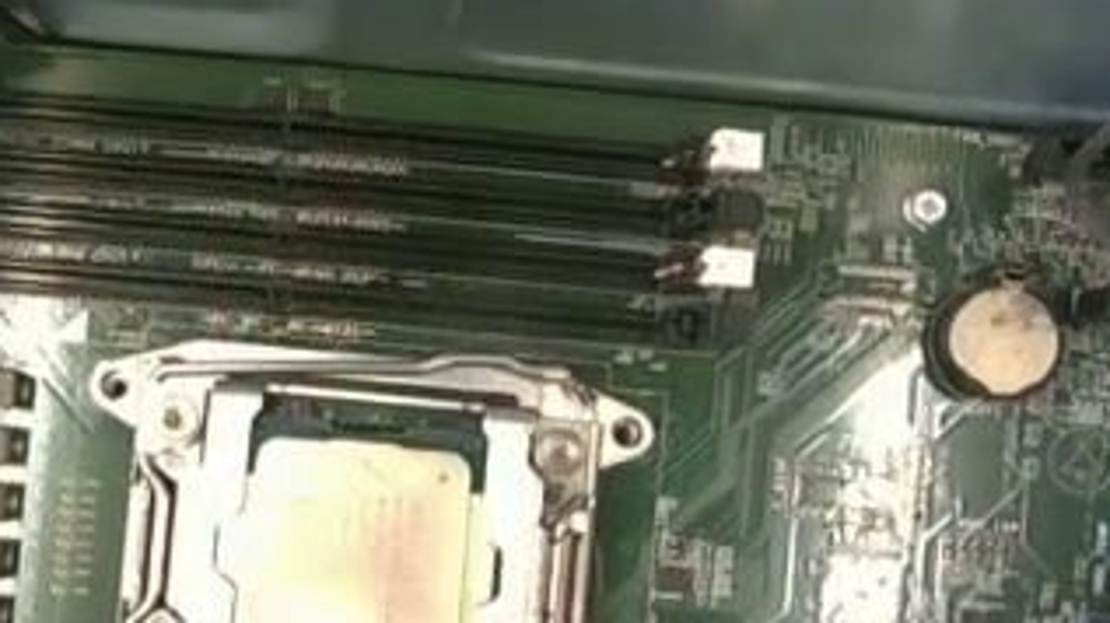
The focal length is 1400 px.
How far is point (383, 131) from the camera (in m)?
0.253
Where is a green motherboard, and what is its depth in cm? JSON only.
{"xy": [831, 446], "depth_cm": 25.5}
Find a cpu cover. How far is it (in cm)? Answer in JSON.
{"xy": [173, 565], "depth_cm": 24.9}
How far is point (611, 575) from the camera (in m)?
0.254
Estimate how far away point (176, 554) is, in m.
0.249
